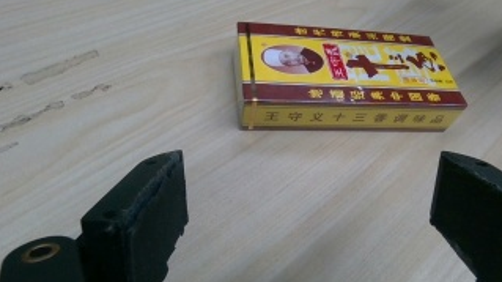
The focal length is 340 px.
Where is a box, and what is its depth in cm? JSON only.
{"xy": [324, 77], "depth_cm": 17.6}
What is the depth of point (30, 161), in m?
0.15
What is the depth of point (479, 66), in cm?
24.6
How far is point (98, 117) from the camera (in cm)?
17.1
